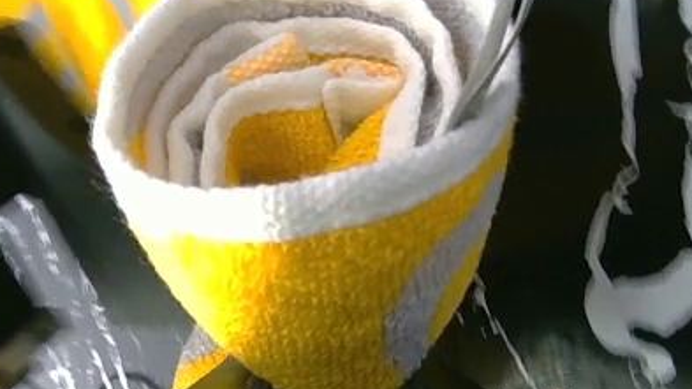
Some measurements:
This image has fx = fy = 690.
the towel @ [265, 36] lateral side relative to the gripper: left
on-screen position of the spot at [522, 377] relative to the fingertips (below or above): below
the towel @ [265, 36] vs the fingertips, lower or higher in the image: higher
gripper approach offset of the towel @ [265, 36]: 1.6 cm
